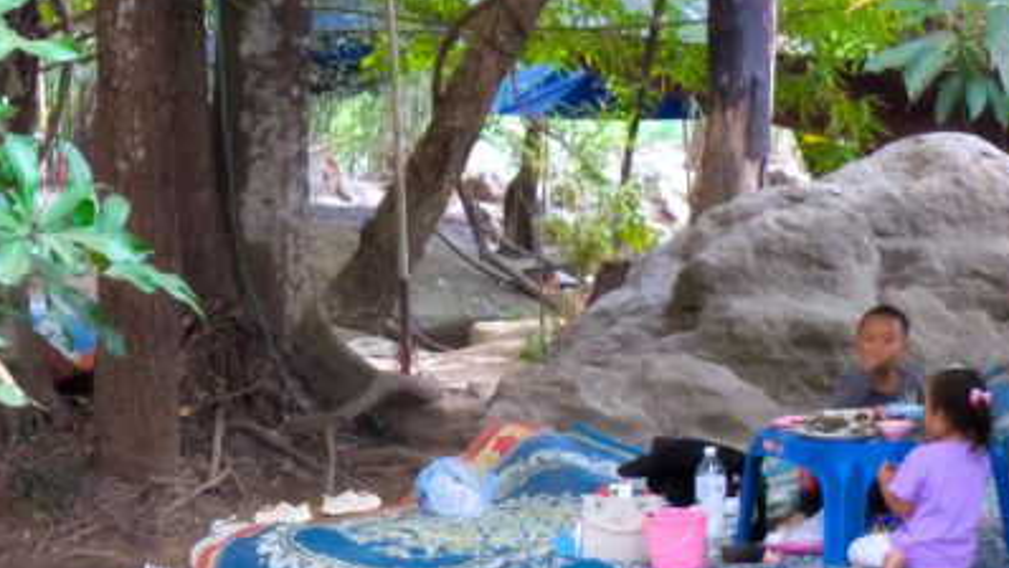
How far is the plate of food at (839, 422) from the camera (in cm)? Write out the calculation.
Opposite edges: (796, 424), (875, 423)
True size ≈ 24.4 cm
Apparent size = √((875 - 796)² + (424 - 423)²) = 79 px
Focal length ≈ 2340 px
Distance = focal length × true size / apparent size = 2340 × 24.4 / 79 = 722.7 cm
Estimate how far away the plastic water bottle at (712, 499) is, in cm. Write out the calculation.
Opposite edges: (712, 446), (712, 565)
True size ≈ 38.5 cm
Apparent size = 565 - 446 = 119 px
Distance = focal length × true size / apparent size = 2340 × 38.5 / 119 = 757.1 cm
